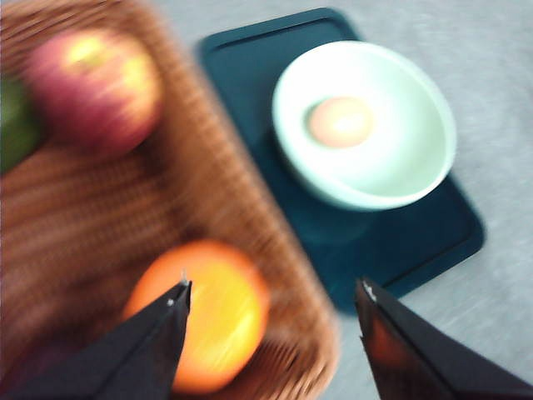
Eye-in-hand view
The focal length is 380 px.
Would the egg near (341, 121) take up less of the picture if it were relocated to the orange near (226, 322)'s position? No.
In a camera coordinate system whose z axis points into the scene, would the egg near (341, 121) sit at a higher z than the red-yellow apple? Yes.
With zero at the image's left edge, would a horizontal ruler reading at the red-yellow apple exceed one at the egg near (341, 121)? No.
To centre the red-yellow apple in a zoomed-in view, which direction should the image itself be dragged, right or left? Right.
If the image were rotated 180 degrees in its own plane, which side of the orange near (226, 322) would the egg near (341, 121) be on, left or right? Left.
